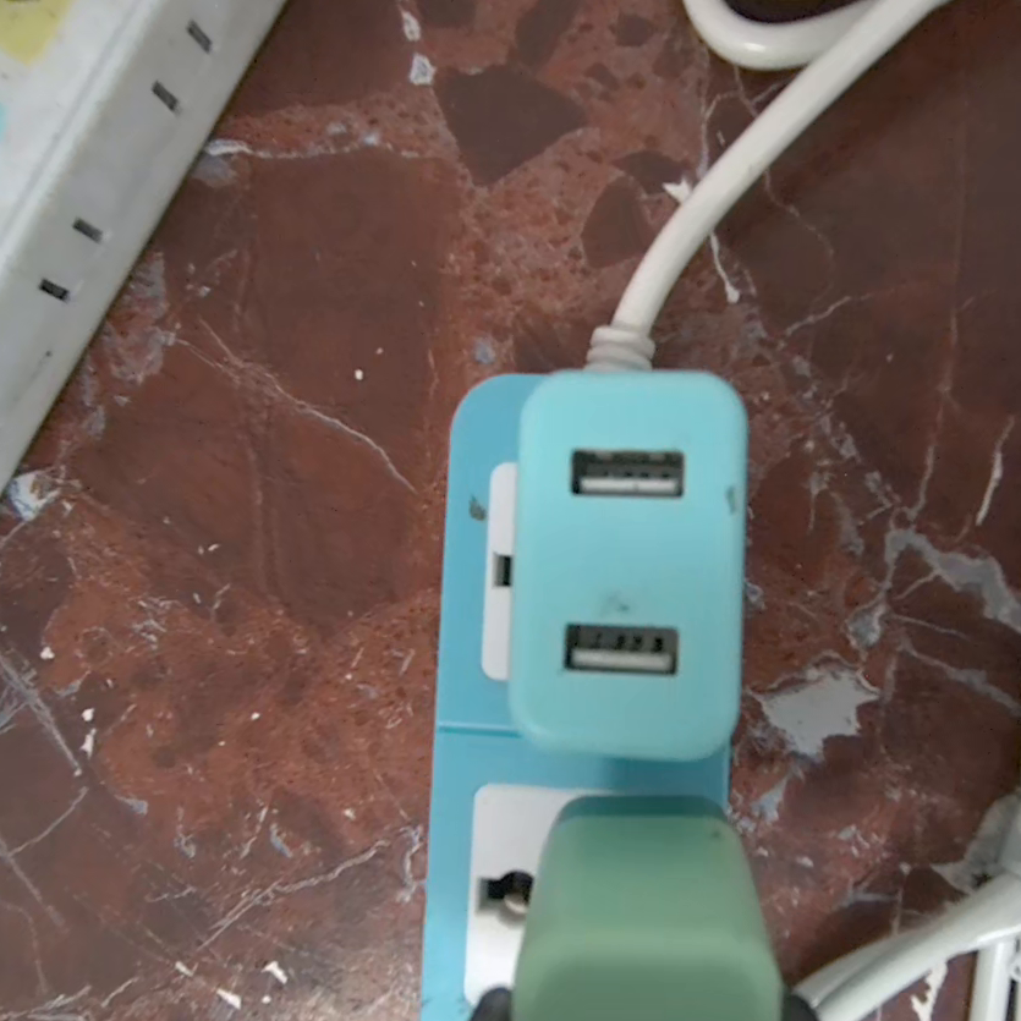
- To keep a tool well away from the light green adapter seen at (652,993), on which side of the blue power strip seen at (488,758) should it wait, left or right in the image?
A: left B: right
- A
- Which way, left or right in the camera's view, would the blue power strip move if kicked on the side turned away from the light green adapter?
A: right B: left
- A
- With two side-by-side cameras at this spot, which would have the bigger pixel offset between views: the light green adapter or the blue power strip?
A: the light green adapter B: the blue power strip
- A
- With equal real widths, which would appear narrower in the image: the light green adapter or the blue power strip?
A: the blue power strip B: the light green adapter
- A
